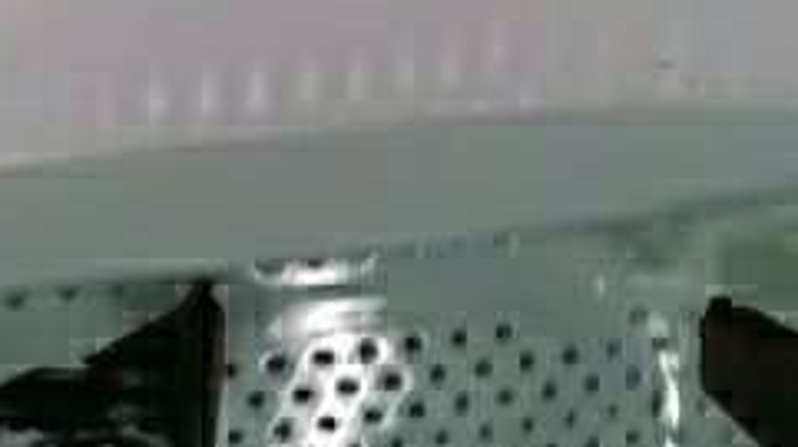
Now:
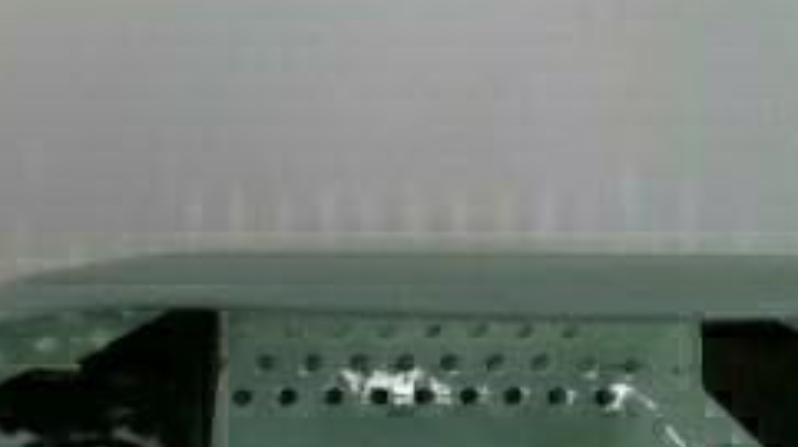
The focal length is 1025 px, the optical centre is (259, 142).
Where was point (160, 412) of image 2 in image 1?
on the gripper
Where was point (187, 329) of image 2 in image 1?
on the gripper
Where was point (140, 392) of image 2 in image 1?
on the gripper
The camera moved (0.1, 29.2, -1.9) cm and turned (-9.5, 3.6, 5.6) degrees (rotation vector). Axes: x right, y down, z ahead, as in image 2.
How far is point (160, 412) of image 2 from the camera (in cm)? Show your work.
Same point in image 1: it moves with the camera, so can't triangulate
Estimated depth ≈ 11.5 cm
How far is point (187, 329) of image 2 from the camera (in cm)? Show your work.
Same point in image 1: it moves with the camera, so can't triangulate
Estimated depth ≈ 14.0 cm
